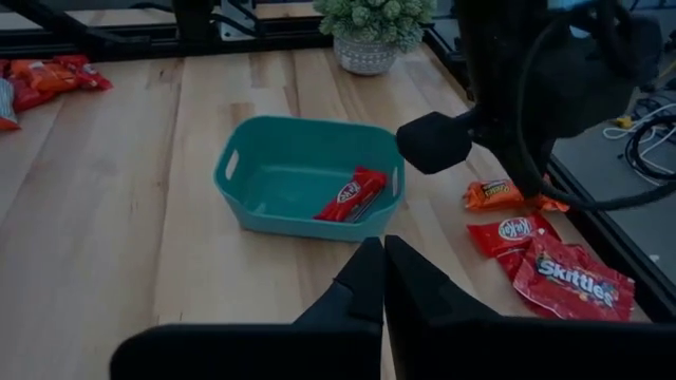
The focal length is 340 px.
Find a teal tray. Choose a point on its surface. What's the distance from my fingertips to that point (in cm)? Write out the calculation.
Where the fingertips would meet: at (375, 250), depth ≈ 10.9 cm
Teal tray: at (264, 158), depth ≈ 35.0 cm
Forward = object depth - fingertip depth = 35.0 - 10.9 = 24.1 cm
Right of the fingertips ≈ -9.0 cm
Down from the fingertips ≈ -5.2 cm
Straight-line distance = √(forward² + right² + down²) = √(24.1² + (-9.0)² + (-5.2)²) = 26.2 cm
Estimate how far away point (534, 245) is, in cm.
29.7
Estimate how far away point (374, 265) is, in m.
0.08
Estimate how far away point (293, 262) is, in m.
0.29
